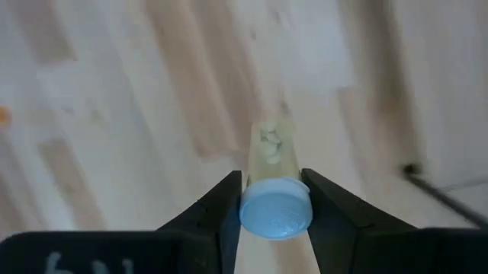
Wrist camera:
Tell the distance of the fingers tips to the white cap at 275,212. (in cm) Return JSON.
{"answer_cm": 2.6}
